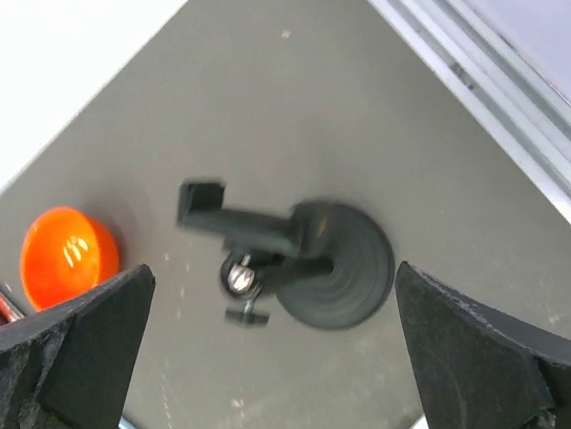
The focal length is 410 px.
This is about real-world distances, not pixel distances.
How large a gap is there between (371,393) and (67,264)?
34.3 cm

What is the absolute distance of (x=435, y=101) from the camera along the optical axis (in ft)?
1.16

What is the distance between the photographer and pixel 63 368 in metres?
0.09

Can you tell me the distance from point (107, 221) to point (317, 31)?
0.31 meters

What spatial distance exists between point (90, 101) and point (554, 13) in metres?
0.48

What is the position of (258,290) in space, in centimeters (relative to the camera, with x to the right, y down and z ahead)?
(-1.4, 3.9, 21.0)

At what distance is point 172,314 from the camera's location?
16.93 inches

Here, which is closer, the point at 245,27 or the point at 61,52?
the point at 245,27

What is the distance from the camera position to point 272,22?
42.0 cm

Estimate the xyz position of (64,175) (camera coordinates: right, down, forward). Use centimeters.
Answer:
(-27.5, -4.9, 50.8)

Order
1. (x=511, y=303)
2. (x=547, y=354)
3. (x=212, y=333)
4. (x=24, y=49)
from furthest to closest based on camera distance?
(x=24, y=49)
(x=212, y=333)
(x=511, y=303)
(x=547, y=354)

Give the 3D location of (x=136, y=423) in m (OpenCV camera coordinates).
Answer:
(-0.158, 0.222, 0.433)

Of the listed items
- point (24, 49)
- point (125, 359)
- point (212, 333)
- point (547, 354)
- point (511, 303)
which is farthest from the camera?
point (24, 49)

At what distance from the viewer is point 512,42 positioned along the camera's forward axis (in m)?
0.33

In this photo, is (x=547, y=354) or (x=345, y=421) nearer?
(x=547, y=354)

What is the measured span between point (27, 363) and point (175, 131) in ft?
1.32

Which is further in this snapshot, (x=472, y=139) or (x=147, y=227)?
(x=147, y=227)

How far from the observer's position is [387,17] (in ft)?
1.24

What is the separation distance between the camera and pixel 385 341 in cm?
34.9

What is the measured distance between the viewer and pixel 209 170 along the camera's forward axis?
43.0 centimetres

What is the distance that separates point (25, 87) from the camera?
1.570 feet

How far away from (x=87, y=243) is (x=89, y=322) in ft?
1.25

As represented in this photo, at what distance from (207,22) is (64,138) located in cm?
23.3
